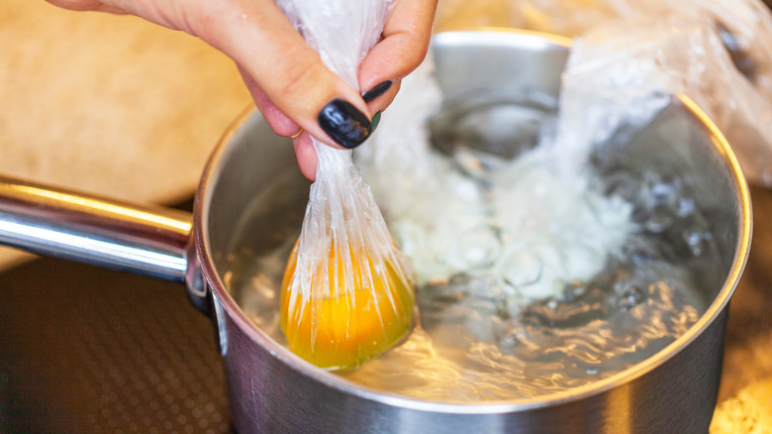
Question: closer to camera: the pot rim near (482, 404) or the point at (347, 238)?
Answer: the pot rim near (482, 404)

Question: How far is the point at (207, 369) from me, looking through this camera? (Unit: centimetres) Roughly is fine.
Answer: approx. 42 cm

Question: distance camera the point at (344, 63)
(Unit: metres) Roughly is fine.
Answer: approx. 0.33 m

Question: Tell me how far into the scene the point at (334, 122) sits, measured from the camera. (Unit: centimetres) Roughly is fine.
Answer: approx. 32 cm

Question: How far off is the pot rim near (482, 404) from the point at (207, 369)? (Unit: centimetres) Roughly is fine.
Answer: approx. 16 cm

